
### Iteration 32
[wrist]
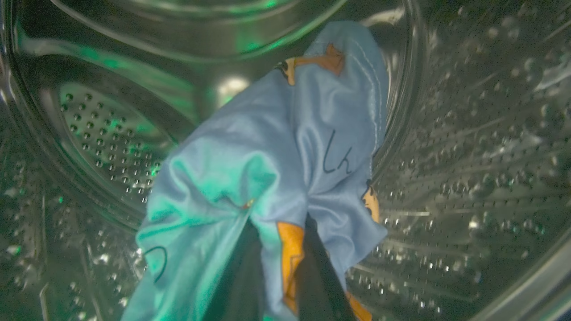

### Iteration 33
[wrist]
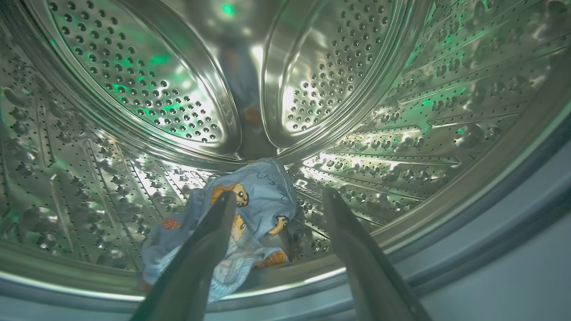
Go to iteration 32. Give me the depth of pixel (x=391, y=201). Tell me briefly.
34.6 centimetres, roughly.
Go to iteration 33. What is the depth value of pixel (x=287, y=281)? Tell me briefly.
Around 16.3 centimetres.
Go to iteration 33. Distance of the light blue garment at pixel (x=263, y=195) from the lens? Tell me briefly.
Maybe 29.3 centimetres.
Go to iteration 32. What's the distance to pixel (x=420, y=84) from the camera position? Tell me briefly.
That's 29.5 centimetres.
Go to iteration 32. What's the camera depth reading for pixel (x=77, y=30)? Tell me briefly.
Roughly 21.1 centimetres from the viewpoint.
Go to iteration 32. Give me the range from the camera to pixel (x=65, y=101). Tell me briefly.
About 24.0 centimetres.
